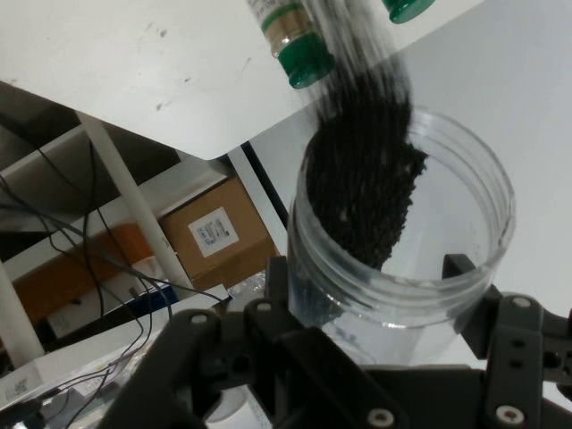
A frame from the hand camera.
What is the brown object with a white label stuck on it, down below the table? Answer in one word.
Box
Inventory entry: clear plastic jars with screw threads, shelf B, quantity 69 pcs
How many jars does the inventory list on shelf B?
69 pcs
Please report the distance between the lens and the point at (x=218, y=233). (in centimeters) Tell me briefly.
About 132.3 cm from the camera.
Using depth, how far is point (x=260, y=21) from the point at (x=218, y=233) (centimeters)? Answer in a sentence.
It's about 97.2 cm.
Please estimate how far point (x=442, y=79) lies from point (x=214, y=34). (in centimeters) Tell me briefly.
Roughly 54.1 cm.
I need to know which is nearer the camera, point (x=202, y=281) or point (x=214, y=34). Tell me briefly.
Point (x=214, y=34), by the look of it.
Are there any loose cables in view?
Yes, several dark cables.
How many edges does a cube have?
A cube has twelve edges.
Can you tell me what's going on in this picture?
Dark granules are being poured into a clear container held by a black robotic gripper, with a white table, cables and a brown box in the background.
